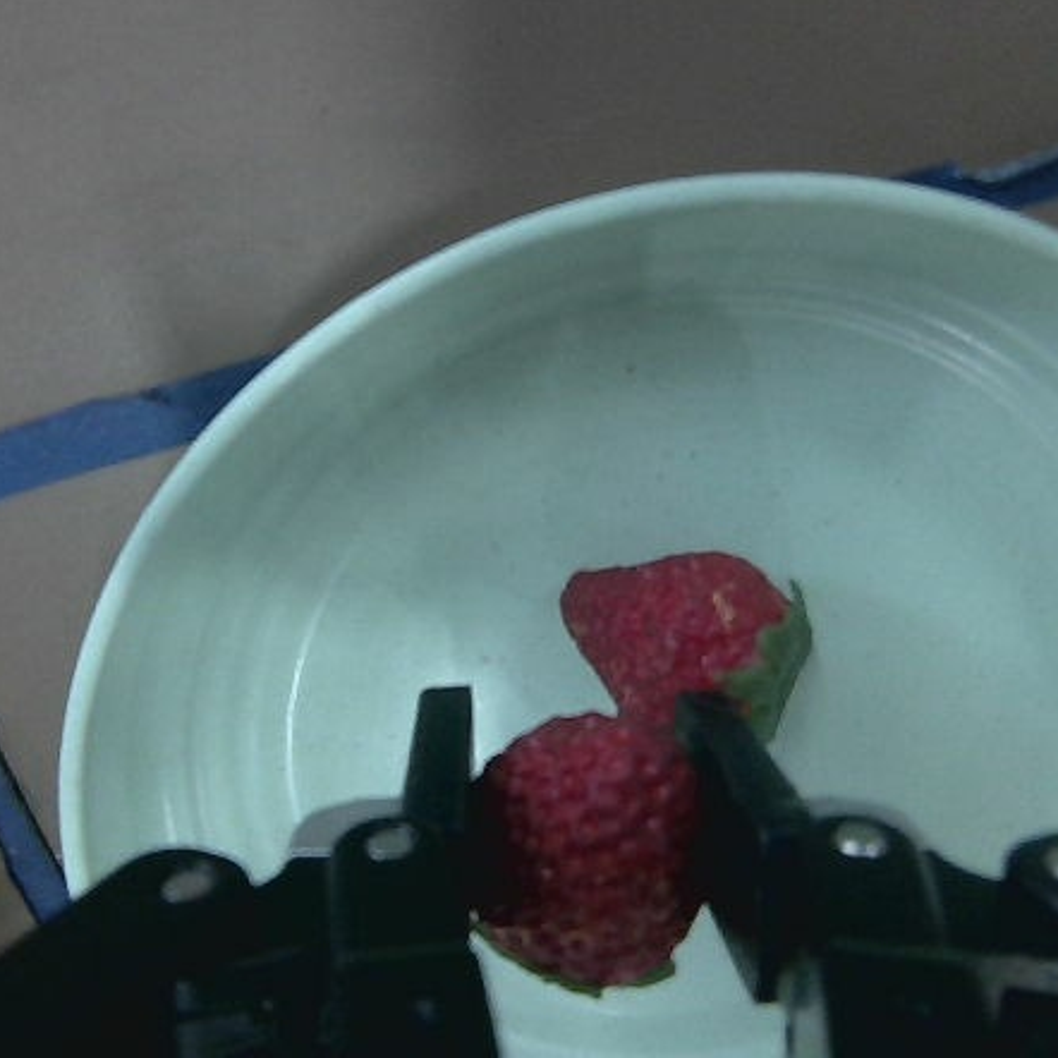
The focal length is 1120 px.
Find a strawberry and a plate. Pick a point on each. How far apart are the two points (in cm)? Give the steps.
Strawberry: at (700, 621), depth ≈ 15.7 cm
Plate: at (884, 388), depth ≈ 16.6 cm
Difference across the image ≈ 4.4 cm
Depth difference = 16.6 - 15.7 = 0.9 cm
Straight-line distance = sqrt(difference across the image^2 + depth difference^2) = sqrt(4.4^2 + 0.9^2) = 4.5 cm
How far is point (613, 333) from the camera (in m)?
0.159
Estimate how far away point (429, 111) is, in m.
0.157
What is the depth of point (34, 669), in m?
0.182
